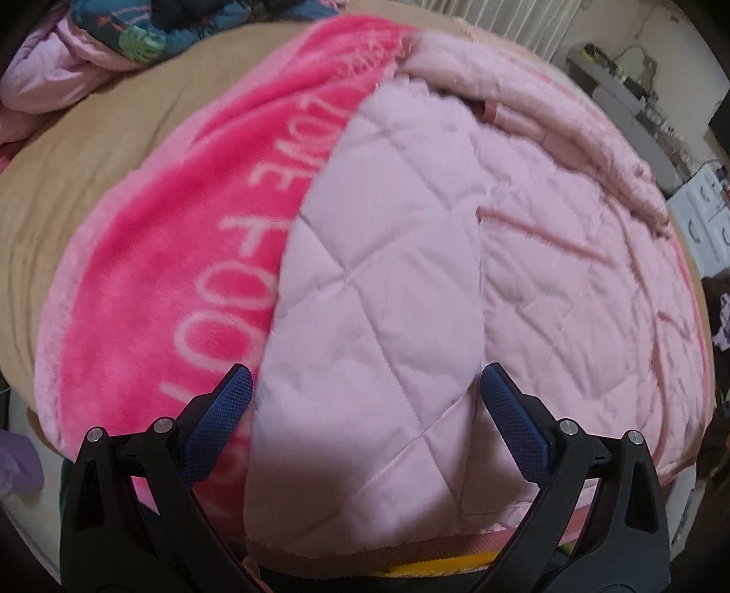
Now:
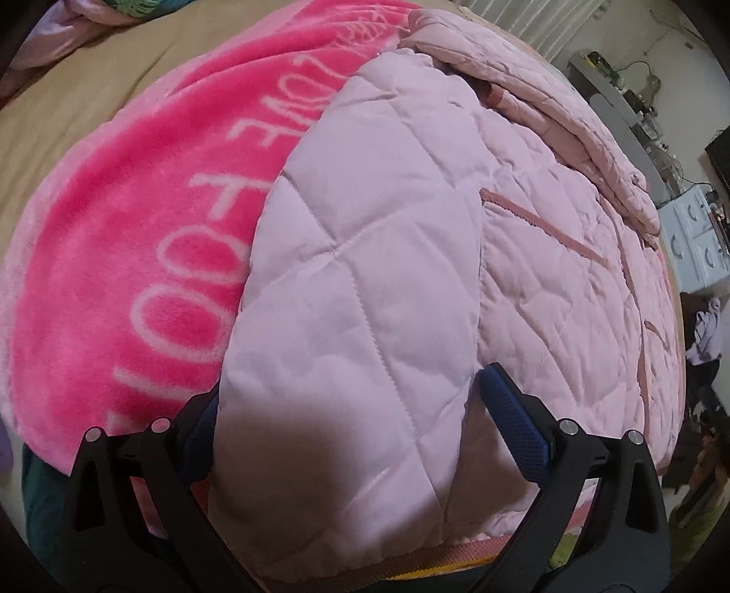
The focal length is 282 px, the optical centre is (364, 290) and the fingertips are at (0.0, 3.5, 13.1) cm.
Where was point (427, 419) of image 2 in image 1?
[431, 414]
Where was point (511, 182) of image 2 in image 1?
[507, 197]
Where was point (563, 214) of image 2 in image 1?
[561, 220]
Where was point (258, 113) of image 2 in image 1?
[274, 158]
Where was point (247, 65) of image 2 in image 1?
[259, 111]
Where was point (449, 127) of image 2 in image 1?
[444, 153]
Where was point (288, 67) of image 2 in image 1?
[296, 110]
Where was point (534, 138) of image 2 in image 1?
[532, 149]
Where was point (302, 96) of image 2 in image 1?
[311, 137]
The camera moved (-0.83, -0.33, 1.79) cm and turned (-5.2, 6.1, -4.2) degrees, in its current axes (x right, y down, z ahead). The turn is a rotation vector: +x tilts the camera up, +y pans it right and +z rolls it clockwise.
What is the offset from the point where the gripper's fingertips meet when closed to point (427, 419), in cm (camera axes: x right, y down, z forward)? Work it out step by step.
Match in image 1: (431, 414)
Lens distortion: small
Without the rotation = (431, 414) rotated by (5.2, -6.1, 4.2) degrees = (390, 386)
Parallax in x = 390 - 427 = -37 px
Pixels from centre = 390 - 364 = 26 px
Depth = (focal length * move right - pixels from centre * move ahead) / parallax = (282 * (-0.83) - 26 * 1.79) / (-37) = (-234.06 - 46.54) / (-37) = -280.6 / (-37) = 7.6 cm
Right of the camera: about 1.9 cm
Down from the camera: about 3.8 cm
Offset = (right, down, depth) - fingertips = (1.9, 3.8, 7.6) - (0.0, 3.5, 13.1) = (1.9, 0.3, -5.5) cm
If I closed now, would that point be between the fingertips? no
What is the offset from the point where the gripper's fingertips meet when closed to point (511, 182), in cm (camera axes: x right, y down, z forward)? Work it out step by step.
Match in image 1: (507, 197)
Lens distortion: significant, but it mostly cancels in the depth
Without the rotation = (507, 197) rotated by (5.2, -6.1, 4.2) degrees = (482, 183)
Parallax in x = 482 - 511 = -29 px
Pixels from centre = 482 - 364 = 118 px
Depth = (focal length * move right - pixels from centre * move ahead) / parallax = (282 * (-0.83) - 118 * 1.79) / (-29) = (-234.06 - 211.22) / (-29) = -445.28 / (-29) = 15.4 cm
Right of the camera: about 9.5 cm
Down from the camera: about -6.9 cm
Offset = (right, down, depth) - fingertips = (9.5, -6.9, 15.4) - (0.0, 3.5, 13.1) = (9.5, -10.4, 2.3) cm
If I closed now, would that point be between the fingertips? no
